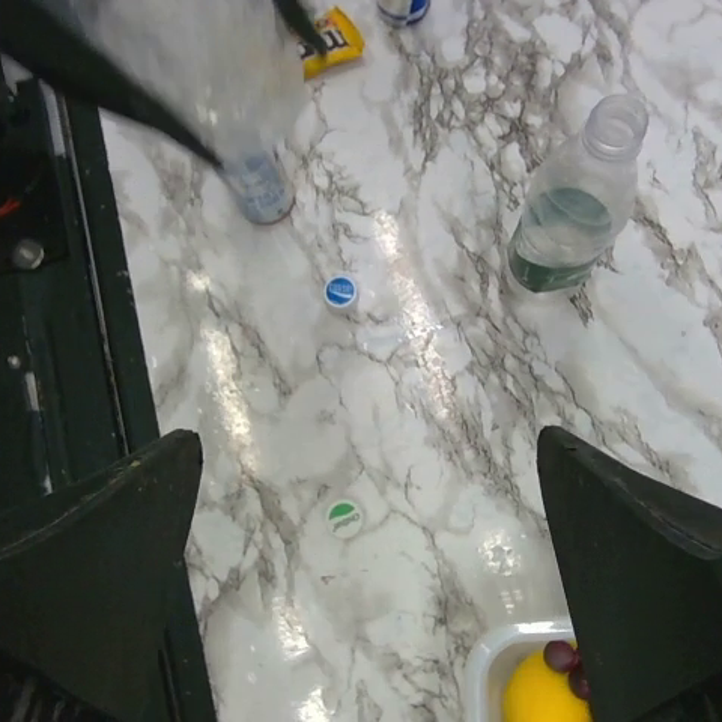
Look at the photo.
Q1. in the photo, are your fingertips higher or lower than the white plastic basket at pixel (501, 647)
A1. In the photo, the fingertips appear higher than the white plastic basket at pixel (501, 647).

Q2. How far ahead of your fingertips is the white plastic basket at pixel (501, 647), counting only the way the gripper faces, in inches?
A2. 0.7in in the pointing direction.

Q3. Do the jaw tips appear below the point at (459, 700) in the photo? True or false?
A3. False.

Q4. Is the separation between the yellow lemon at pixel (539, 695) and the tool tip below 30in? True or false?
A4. true

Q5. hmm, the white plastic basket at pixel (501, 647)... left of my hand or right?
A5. The white plastic basket at pixel (501, 647)? right.

